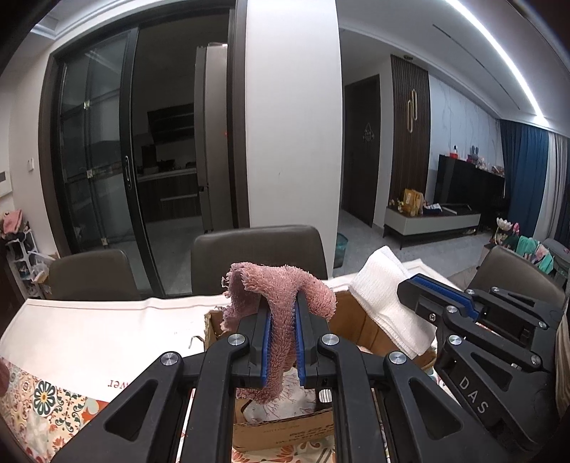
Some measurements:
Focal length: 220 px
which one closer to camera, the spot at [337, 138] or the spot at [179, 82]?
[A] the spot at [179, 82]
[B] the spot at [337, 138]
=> B
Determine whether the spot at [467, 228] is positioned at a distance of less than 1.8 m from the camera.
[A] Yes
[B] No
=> B
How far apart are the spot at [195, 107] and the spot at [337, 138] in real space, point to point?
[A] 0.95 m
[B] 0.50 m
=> A
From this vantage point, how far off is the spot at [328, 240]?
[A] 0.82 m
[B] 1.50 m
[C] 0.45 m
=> B
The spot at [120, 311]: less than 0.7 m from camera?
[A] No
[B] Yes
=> B
